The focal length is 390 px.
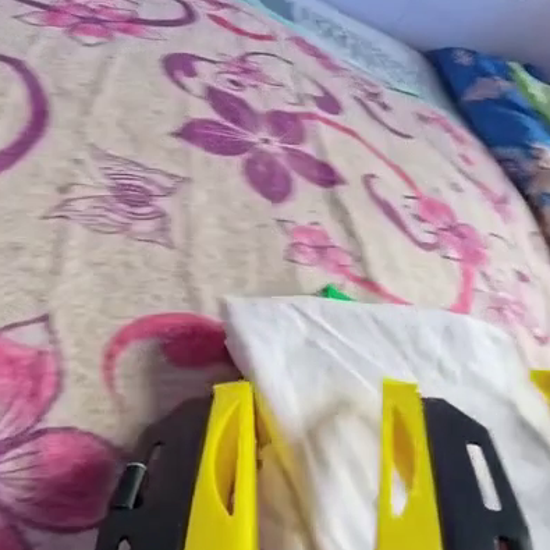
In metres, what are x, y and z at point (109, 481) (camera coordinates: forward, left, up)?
(0.160, 0.082, -0.092)

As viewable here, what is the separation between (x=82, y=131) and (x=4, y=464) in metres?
0.262

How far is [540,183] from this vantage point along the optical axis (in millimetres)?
957

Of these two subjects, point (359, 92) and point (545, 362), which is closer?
point (545, 362)

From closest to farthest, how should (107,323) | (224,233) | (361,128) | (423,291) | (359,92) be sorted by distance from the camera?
(107,323) → (224,233) → (423,291) → (361,128) → (359,92)

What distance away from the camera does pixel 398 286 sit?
375 mm

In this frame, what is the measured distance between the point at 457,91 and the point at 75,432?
1.589 meters

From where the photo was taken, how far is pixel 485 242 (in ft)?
1.961

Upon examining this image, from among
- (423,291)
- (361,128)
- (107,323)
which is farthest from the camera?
(361,128)

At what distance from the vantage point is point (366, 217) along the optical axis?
42.5 cm

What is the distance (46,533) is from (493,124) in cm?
143.7

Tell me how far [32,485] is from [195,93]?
396mm

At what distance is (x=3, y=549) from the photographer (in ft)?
0.378

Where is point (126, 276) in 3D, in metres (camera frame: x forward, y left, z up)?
(0.242, 0.094, 0.002)

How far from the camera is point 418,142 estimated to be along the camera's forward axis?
0.725 meters

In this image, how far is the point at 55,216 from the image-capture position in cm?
24.3

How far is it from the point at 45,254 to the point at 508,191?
41.05 inches

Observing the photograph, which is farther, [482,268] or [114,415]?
[482,268]

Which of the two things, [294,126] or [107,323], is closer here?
[107,323]

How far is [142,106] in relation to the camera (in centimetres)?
36.2

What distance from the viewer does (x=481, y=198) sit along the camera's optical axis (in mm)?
740

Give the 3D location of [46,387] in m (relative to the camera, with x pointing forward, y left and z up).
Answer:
(0.174, 0.116, -0.049)

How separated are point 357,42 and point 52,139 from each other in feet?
3.779
